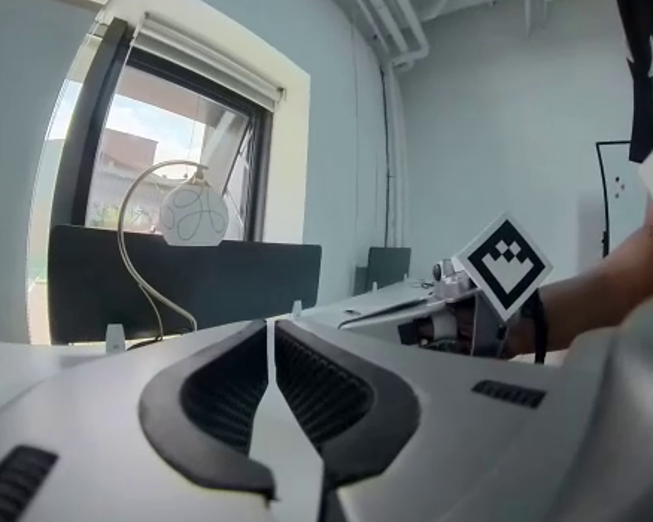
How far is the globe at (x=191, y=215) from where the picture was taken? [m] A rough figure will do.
About 0.31 metres
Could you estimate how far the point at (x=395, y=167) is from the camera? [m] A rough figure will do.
About 1.74 metres
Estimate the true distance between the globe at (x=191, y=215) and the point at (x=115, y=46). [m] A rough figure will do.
About 0.75 metres
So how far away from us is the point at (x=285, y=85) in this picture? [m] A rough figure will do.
About 0.86 metres
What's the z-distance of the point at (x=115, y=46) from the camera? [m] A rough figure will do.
About 0.30 metres
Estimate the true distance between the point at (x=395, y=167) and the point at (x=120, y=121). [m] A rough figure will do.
About 1.84 metres
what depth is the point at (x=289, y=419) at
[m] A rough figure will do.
About 0.32 metres
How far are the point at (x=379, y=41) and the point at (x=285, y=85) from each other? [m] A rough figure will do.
About 1.43 metres
